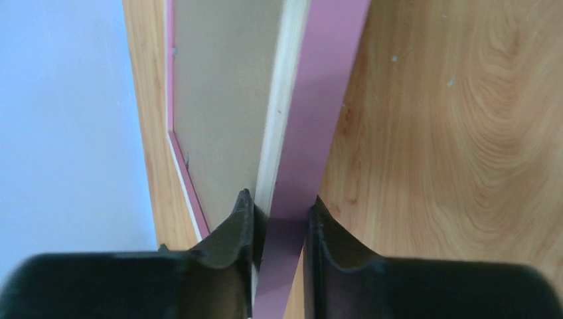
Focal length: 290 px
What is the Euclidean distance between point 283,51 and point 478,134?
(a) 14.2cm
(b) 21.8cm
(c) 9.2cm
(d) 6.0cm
a
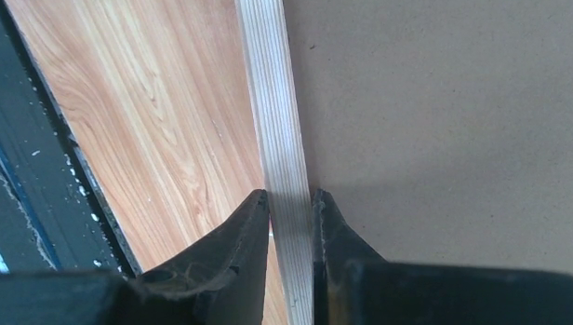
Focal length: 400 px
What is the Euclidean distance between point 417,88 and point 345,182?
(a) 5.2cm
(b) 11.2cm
a
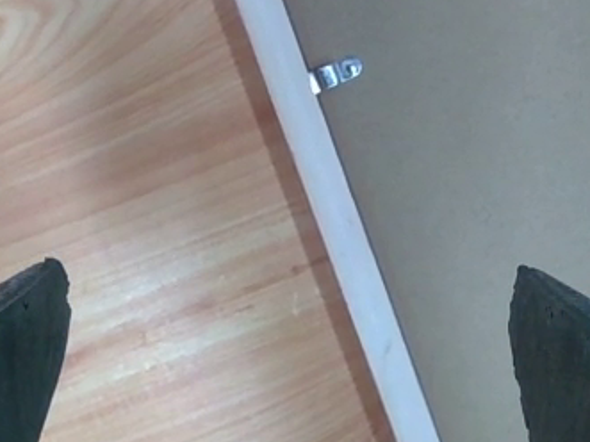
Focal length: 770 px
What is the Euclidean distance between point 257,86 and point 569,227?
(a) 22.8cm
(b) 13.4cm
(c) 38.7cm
b
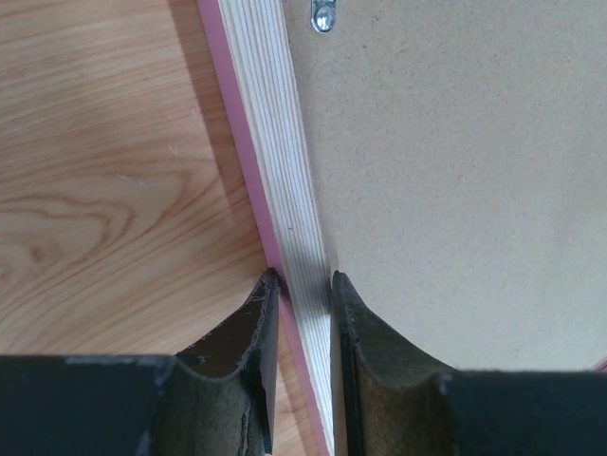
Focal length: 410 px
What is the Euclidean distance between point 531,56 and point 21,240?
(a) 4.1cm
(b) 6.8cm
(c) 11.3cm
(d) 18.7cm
d
